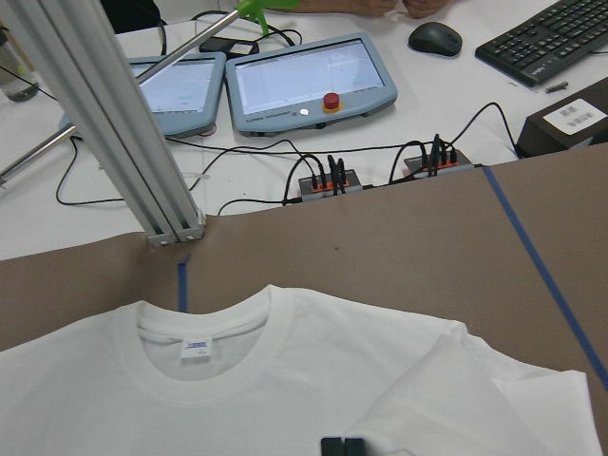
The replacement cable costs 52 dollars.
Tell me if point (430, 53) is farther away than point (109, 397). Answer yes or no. Yes.
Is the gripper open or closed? The small dark tips at the bottom edge appear to be nearly closed, with only a narrow gap between them.
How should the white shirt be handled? Grasp the fabric gently, without snagging it.
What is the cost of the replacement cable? 52 dollars.
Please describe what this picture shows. A white T-shirt lies on a brown surface with blue lines, while a white table behind it holds tablet-like devices, cables, a computer mouse and a keyboard.
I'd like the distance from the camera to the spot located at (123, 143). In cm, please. 41.7 centimetres.
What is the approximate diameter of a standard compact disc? A standard compact disc is approximately 12 centimetres in diameter.
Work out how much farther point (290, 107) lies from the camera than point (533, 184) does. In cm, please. 23.6 centimetres.
